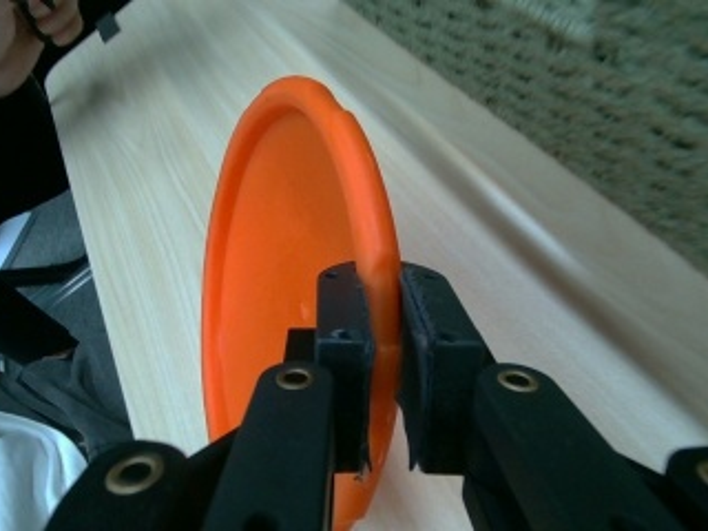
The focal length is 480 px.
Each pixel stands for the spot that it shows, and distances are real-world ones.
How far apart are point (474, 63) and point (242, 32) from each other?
222mm

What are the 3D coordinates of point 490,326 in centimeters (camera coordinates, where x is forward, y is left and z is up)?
(20.1, -5.6, -2.5)

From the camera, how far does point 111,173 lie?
355 millimetres

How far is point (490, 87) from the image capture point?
0.23m

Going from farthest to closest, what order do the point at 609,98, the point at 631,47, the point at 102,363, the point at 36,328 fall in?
the point at 36,328 → the point at 102,363 → the point at 609,98 → the point at 631,47

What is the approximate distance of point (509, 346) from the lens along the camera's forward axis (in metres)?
0.20

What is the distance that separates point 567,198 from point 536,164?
2.3 cm

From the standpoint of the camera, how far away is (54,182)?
1.30 m

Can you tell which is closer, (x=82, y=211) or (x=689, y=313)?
(x=689, y=313)

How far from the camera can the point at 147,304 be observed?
0.28 metres

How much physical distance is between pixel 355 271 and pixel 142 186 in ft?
0.92

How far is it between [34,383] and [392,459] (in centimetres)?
34.3

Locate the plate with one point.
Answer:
(284, 222)

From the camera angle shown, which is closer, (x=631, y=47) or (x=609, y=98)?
(x=631, y=47)

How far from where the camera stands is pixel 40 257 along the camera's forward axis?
153.1cm

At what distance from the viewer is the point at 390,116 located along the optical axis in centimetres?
27.4

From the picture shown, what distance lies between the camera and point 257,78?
0.34 m

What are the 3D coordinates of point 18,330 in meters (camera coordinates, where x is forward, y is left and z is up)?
(0.506, 0.368, -0.072)
